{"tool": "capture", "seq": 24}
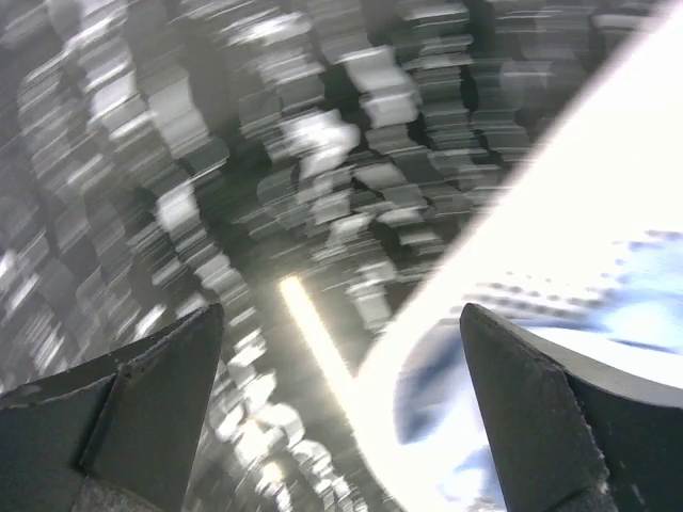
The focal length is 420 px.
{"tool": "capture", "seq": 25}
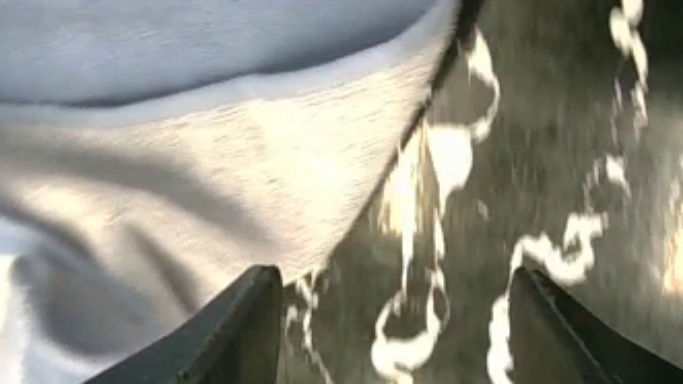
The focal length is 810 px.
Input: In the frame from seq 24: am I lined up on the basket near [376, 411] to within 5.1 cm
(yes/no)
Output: No
